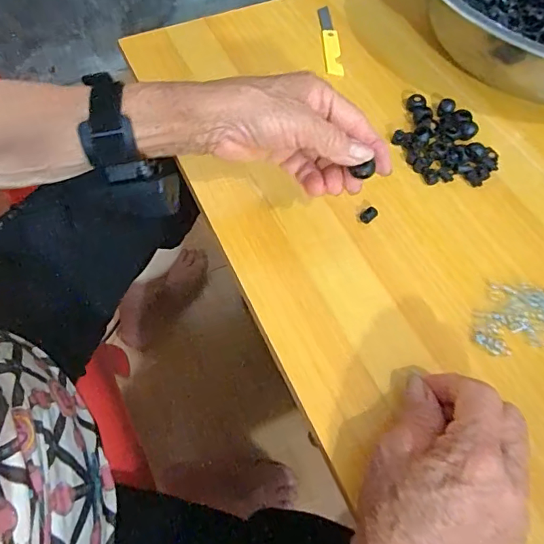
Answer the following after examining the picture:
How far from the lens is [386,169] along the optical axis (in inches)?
12.96

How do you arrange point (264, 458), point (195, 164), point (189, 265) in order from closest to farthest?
point (195, 164)
point (264, 458)
point (189, 265)

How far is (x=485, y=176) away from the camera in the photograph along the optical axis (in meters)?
0.424

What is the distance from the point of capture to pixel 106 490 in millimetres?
354

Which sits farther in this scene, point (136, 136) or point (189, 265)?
point (189, 265)

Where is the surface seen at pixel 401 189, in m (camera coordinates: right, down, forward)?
(0.111, -0.075, 0.413)

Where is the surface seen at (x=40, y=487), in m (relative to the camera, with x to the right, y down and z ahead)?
(-0.140, 0.128, 0.279)

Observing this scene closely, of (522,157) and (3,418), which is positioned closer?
(3,418)

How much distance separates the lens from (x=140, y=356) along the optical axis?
822mm

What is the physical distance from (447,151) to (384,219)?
3.73 inches

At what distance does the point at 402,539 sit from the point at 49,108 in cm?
32.0

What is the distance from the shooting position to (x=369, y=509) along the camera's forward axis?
0.894 feet

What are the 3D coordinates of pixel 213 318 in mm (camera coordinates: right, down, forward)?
(-113, 82, 856)

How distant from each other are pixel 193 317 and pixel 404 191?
1.754ft

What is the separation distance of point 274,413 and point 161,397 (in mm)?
193

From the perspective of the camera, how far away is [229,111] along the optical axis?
28.2 cm

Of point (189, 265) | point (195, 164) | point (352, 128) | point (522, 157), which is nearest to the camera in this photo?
point (352, 128)

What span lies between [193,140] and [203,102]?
0.029 m

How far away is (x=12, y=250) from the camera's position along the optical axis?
16.89 inches

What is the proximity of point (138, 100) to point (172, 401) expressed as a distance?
2.033 ft

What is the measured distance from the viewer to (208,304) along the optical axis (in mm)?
860

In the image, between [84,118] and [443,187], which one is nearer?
[84,118]

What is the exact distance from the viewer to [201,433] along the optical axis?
0.785 meters
